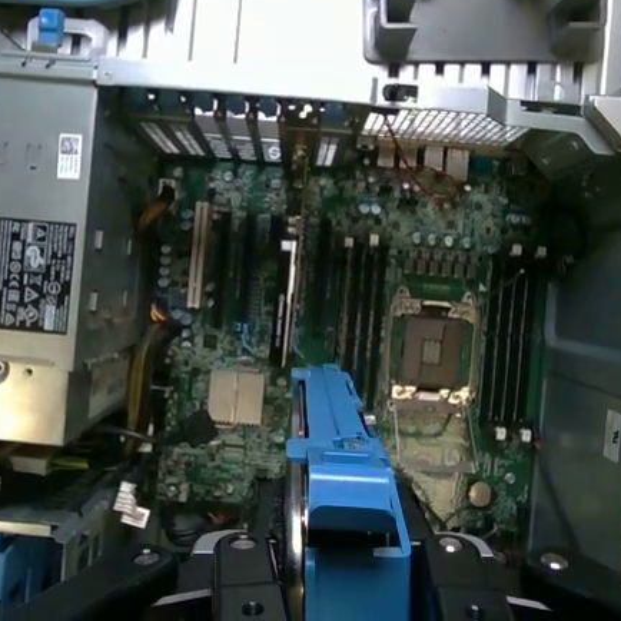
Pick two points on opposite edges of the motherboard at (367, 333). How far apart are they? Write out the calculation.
Physical size ≈ 31.6 cm
Edges: (151, 316), (539, 347)
Size in pixels = √((539 − 151)² + (347 − 316)²) = 389 px
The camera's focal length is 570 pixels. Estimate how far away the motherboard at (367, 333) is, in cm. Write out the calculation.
Depth = focal length × physical size / size in pixels = 570 × 31.6 / 389 = 46.3 cm
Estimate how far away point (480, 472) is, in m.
0.466
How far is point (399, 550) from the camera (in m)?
0.100
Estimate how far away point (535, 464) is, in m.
0.459
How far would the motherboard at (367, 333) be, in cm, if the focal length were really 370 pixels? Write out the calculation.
Depth = focal length × physical size / size in pixels = 370 × 31.6 / 389 = 30.1 cm
